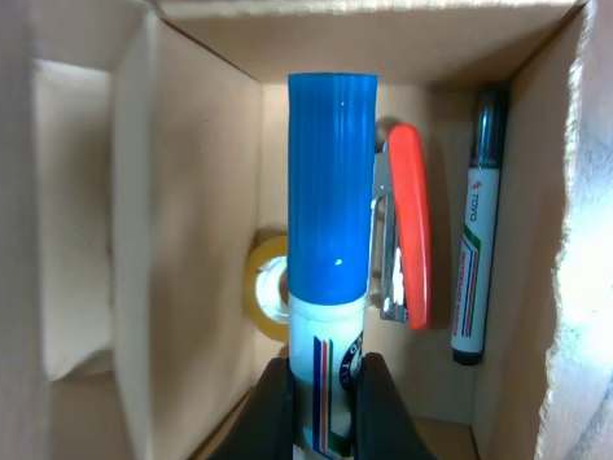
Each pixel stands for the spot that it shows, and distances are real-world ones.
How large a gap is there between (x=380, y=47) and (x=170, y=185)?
10.0cm

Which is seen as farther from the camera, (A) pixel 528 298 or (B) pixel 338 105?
(A) pixel 528 298

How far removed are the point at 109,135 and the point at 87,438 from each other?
0.688 feet

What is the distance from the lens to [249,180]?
233 mm

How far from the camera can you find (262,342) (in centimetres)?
25.6

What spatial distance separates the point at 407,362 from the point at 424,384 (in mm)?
15

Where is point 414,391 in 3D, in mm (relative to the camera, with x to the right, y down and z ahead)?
(61, 92, 236)

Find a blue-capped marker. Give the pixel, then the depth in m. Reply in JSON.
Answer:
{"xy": [332, 192], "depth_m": 0.074}

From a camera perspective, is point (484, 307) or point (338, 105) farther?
point (484, 307)

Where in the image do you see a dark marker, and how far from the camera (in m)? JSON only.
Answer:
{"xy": [481, 218], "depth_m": 0.205}

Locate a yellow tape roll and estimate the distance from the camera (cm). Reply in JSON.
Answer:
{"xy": [267, 285], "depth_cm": 23.2}

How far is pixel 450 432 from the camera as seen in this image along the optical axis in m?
0.227

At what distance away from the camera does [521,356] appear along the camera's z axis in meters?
0.160

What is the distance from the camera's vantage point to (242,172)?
226 millimetres

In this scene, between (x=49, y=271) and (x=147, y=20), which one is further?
(x=49, y=271)

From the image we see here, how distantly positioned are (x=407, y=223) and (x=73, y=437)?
0.909 ft

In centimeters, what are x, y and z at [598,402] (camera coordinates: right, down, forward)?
(15.2, 9.0, 21.4)

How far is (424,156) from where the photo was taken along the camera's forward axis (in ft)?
0.728

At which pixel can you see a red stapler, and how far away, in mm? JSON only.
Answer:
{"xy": [406, 218], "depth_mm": 208}

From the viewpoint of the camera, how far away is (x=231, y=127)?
209 millimetres

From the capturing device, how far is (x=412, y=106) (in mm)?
221
